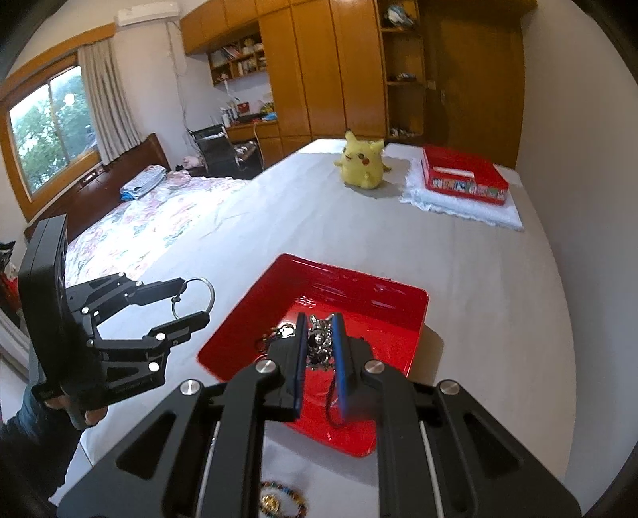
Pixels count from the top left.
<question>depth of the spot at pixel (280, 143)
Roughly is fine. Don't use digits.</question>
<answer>two hundred thirty-five centimetres</answer>
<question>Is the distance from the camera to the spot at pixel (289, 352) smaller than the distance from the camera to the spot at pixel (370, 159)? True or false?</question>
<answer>true</answer>
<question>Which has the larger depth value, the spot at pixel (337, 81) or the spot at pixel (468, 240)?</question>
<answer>the spot at pixel (337, 81)</answer>
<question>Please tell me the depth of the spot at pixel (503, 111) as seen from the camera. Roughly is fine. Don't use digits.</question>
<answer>one hundred fifty-five centimetres</answer>
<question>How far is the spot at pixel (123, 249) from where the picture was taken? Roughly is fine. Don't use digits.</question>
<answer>one hundred thirty-two centimetres</answer>
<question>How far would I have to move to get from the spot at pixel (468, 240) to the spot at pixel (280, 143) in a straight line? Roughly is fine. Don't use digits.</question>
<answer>two hundred thirty-four centimetres</answer>
